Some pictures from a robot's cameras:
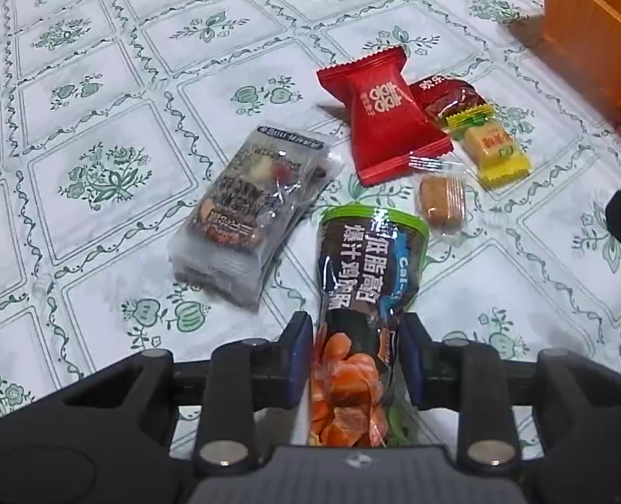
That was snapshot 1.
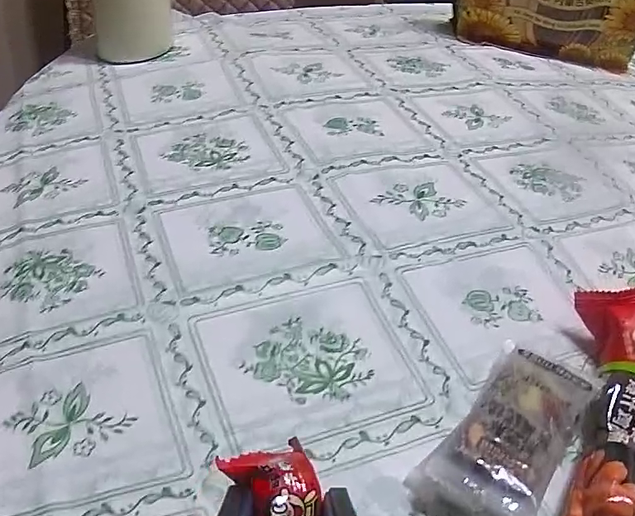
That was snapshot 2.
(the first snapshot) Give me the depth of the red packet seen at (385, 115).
8.3 inches
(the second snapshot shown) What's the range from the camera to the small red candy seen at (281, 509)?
5.3 inches
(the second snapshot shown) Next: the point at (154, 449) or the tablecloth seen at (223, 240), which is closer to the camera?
the point at (154, 449)
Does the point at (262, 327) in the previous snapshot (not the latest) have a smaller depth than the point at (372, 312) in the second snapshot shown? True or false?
true
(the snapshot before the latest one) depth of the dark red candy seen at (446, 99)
9.0 inches
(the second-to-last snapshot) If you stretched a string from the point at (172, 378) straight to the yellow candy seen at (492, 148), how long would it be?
7.4 inches
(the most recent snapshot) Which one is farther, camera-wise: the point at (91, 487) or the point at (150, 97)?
the point at (150, 97)
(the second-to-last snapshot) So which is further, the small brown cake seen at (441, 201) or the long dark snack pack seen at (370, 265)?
the small brown cake
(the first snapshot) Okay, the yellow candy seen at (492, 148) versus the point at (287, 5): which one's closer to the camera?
the yellow candy seen at (492, 148)
